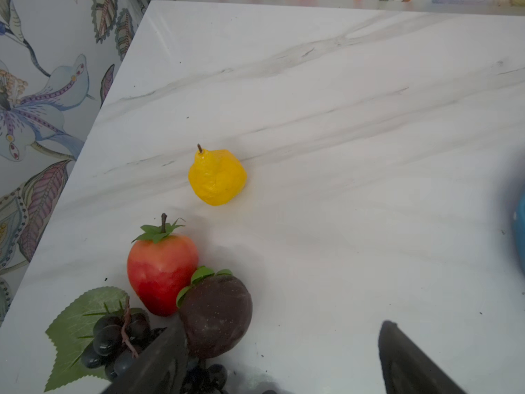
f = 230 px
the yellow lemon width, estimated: 5.4 cm
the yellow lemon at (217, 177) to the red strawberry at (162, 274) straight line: 9.1 cm
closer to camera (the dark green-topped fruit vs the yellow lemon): the dark green-topped fruit
